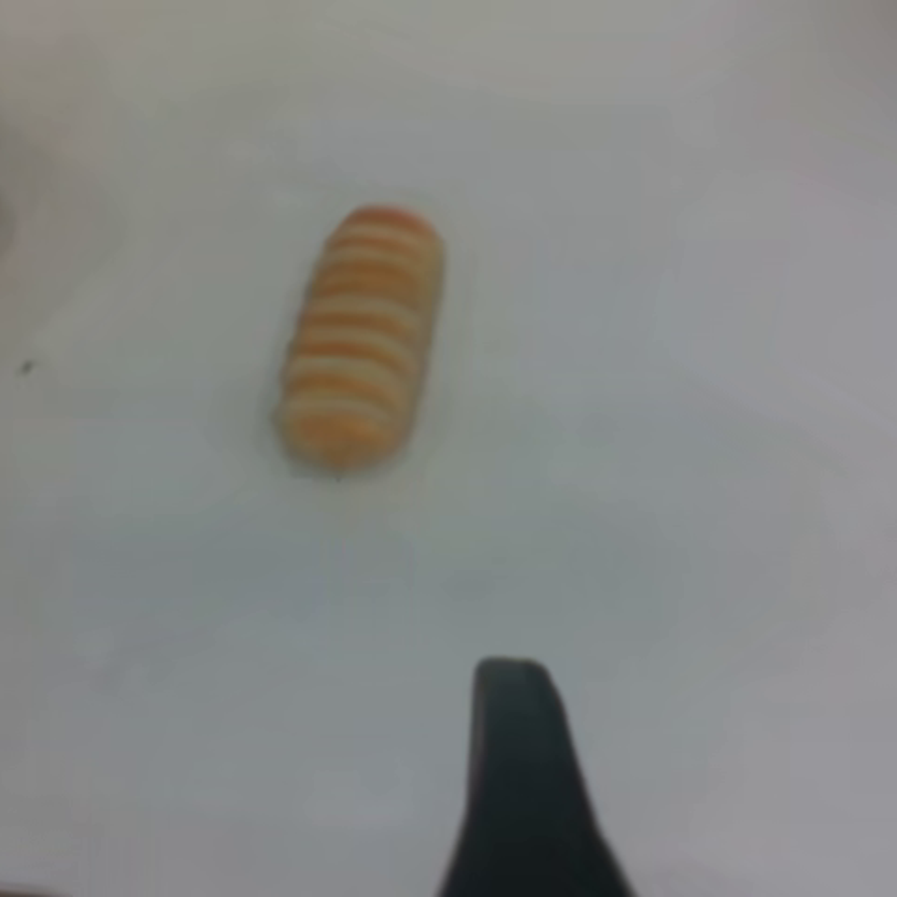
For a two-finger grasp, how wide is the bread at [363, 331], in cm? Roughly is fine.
6 cm.
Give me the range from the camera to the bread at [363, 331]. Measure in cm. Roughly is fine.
51 cm.
